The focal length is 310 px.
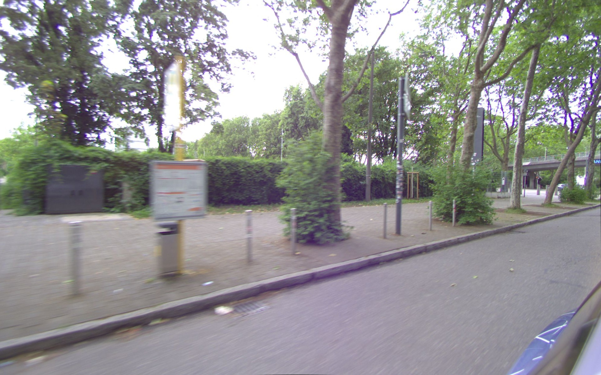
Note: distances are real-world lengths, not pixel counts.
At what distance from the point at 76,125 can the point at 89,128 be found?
2.69 feet

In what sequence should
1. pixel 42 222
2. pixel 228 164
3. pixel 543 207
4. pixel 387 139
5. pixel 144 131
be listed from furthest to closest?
pixel 387 139, pixel 144 131, pixel 543 207, pixel 228 164, pixel 42 222

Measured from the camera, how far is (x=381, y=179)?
2152cm

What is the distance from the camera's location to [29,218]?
30.7 feet

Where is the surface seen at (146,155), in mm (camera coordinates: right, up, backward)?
(-5911, 1068, -12294)

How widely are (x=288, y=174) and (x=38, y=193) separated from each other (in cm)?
896

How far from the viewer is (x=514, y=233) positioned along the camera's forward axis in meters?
10.3

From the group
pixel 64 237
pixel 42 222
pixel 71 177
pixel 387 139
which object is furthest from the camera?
pixel 387 139

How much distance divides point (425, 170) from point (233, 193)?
686 inches

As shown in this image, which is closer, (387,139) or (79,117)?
(79,117)

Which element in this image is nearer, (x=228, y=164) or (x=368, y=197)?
(x=228, y=164)

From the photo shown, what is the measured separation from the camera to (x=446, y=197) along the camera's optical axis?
12143 millimetres

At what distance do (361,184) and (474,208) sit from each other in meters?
9.35

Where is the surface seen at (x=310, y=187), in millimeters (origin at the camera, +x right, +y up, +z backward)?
(343, -76, -7712)

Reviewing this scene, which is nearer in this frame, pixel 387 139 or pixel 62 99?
pixel 62 99

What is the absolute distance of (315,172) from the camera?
745cm

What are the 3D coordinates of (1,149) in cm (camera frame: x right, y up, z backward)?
(-4575, 516, -4815)

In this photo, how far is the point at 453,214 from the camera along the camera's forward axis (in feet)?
39.2

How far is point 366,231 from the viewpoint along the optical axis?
9.08 meters

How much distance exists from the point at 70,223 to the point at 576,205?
1152 inches

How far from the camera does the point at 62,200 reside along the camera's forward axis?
1039 centimetres

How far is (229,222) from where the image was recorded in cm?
987

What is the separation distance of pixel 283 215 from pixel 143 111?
20.4 m
